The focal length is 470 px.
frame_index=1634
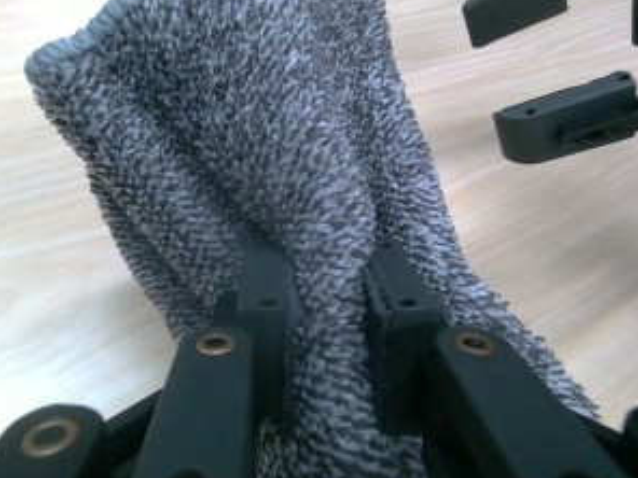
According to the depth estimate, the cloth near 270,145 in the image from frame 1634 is 8.9cm from the camera.
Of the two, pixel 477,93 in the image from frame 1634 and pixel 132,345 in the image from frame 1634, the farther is pixel 477,93 in the image from frame 1634.
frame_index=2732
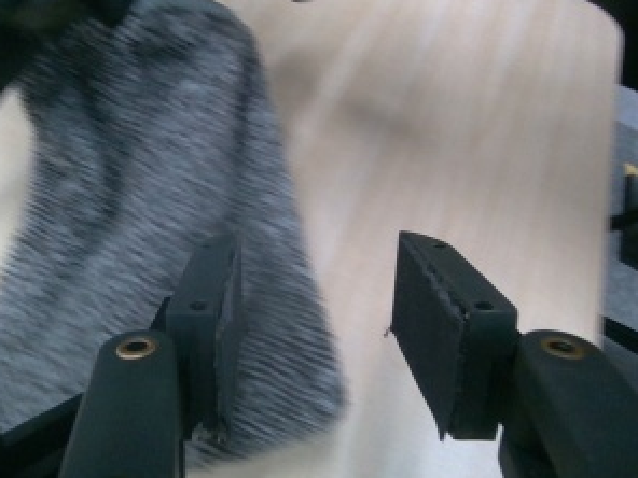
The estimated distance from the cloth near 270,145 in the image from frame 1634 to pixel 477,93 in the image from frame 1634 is 25.3cm.
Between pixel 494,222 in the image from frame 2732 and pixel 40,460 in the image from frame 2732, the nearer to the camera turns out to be pixel 40,460 in the image from frame 2732.
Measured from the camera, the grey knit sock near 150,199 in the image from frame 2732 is 16.0cm away.
